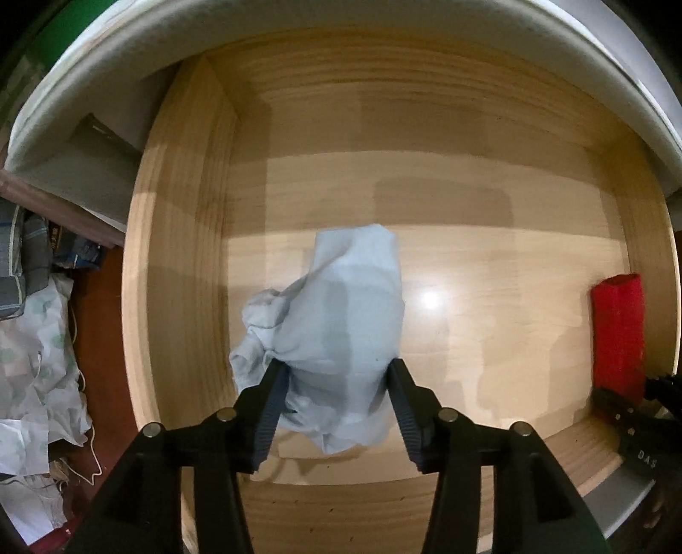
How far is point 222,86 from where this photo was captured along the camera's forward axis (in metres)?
0.120

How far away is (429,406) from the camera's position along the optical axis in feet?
0.262

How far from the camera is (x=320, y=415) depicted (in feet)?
0.364

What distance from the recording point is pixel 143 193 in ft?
0.262

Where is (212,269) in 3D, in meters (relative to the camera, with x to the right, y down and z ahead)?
(-0.070, -0.013, 0.136)

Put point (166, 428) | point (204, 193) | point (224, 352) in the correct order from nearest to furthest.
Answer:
point (166, 428) < point (204, 193) < point (224, 352)

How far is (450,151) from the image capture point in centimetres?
15.2

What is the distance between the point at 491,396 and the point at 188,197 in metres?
0.212

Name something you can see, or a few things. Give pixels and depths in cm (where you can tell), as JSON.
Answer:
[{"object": "red-brown floor", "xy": [102, 307]}, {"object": "crumpled pale blue garment", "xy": [354, 298], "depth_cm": 10.6}, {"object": "open wooden drawer", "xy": [179, 256], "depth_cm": 10.3}]

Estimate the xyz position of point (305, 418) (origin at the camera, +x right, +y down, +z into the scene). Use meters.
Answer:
(-0.015, 0.059, 0.112)

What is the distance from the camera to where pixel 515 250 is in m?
0.146

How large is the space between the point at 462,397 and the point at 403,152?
163 mm

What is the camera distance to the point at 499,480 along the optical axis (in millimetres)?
51

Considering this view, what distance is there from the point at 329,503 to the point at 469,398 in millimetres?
113

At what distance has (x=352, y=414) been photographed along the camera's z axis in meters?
0.109

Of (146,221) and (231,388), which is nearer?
(146,221)

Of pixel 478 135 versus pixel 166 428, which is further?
pixel 478 135

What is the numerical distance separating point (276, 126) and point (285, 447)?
217 mm
